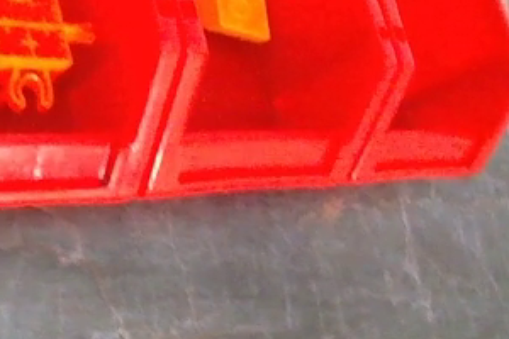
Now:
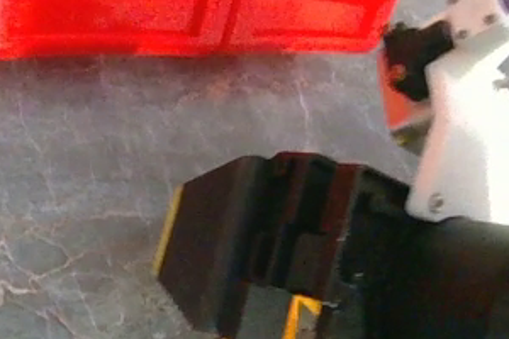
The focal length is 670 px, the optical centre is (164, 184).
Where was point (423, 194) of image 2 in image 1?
moved
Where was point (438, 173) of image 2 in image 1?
moved
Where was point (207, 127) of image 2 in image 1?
[322, 245]
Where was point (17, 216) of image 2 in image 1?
[165, 331]
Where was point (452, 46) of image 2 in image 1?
moved
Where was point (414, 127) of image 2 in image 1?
moved
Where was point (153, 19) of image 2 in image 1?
[294, 160]
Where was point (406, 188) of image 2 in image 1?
moved
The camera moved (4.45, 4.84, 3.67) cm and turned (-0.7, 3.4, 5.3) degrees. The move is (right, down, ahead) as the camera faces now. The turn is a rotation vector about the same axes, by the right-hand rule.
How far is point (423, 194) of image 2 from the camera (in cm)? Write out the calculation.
Same point in image 1: it moved, so can't triangulate
Estimated depth ≈ 19.8 cm
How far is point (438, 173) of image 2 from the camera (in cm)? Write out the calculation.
Same point in image 1: it moved, so can't triangulate
Estimated depth ≈ 19.8 cm
